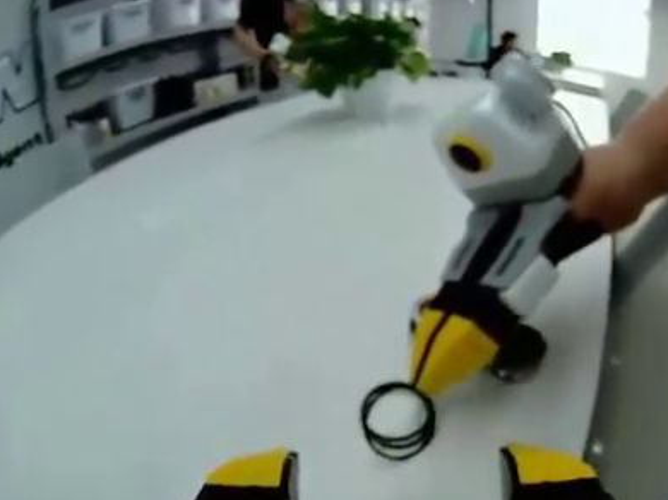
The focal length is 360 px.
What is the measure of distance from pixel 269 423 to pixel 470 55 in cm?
212.9

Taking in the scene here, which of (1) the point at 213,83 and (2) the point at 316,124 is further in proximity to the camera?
(1) the point at 213,83

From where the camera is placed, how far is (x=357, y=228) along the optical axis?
1.327 feet

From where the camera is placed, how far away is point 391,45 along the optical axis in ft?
2.443

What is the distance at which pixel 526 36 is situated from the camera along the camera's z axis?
360.5cm

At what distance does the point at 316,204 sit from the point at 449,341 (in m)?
0.323

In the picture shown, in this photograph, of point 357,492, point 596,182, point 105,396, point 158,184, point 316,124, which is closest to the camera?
point 357,492

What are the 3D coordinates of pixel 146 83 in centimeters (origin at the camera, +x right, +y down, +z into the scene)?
(-120.1, -104.7, 189.4)

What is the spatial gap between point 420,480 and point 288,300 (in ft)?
0.617

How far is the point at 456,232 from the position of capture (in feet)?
1.234

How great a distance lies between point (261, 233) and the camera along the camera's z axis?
1.387 feet

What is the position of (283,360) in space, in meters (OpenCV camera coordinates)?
(-0.038, 0.079, 0.256)

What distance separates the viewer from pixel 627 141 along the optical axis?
0.185 meters

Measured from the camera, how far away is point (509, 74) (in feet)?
0.552

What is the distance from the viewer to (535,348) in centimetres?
20.7

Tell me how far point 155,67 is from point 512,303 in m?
2.734

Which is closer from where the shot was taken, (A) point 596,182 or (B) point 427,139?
(A) point 596,182

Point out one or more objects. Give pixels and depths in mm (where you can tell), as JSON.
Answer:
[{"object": "rings", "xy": [398, 420]}, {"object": "potted plant", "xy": [348, 43], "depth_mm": 753}, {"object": "wheel", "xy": [523, 357], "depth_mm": 203}]
